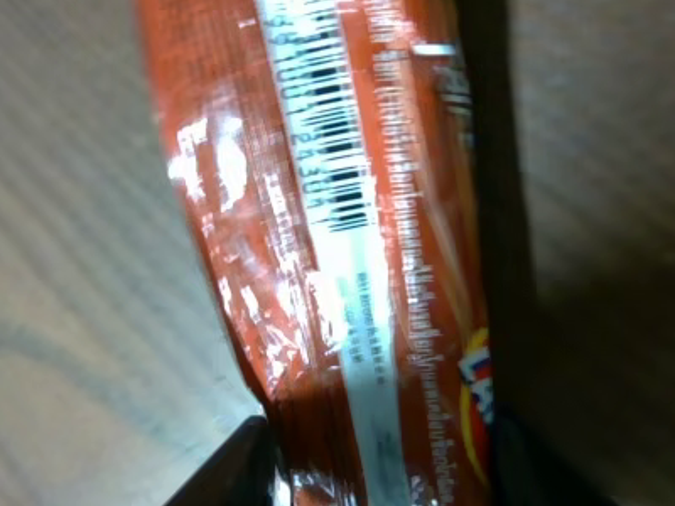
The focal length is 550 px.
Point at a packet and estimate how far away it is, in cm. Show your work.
Pixel: (340, 260)
Edges: (208, 274), (477, 234)
Size in the image = √((477 - 208)² + (274 - 234)²) = 272 px
Real size ≈ 4.1 cm
Distance from the camera = focal length × real size / size in the image = 550 × 4.1 / 272 = 8.3 cm
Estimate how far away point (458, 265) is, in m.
0.077
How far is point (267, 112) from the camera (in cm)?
7.5
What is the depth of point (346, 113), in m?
0.072
